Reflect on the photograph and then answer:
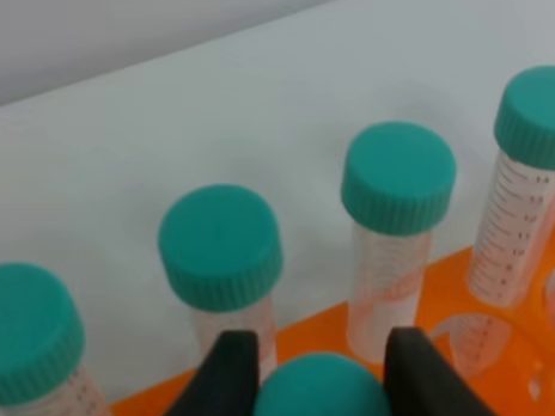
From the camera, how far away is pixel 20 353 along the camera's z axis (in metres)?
0.108

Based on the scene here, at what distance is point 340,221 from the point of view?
0.274 metres

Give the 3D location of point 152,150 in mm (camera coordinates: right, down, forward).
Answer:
(-51, -24, 299)

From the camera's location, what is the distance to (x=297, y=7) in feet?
1.184

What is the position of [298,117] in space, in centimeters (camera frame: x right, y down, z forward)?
(0.9, -3.9, 30.9)

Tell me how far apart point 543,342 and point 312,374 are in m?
0.102

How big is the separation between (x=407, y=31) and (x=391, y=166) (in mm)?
234

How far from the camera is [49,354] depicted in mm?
109

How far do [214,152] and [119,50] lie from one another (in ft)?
0.252

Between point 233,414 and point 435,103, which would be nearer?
point 233,414

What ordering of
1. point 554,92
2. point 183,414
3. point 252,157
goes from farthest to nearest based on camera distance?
point 252,157 > point 554,92 > point 183,414

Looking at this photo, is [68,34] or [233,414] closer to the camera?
[233,414]

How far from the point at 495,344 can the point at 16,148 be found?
20.5 cm

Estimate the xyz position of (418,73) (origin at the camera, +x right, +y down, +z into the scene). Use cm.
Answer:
(6.3, -6.0, 32.4)

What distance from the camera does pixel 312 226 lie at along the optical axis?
0.895 ft

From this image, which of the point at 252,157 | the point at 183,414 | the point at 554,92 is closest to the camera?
the point at 183,414

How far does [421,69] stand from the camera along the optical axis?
32.6cm

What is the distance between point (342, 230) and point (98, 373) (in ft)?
0.326

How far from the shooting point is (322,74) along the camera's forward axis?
1.069 feet

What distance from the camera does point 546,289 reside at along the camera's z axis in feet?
0.664

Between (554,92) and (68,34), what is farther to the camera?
(68,34)

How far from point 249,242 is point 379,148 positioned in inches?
1.14

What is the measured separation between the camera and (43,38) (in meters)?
0.314
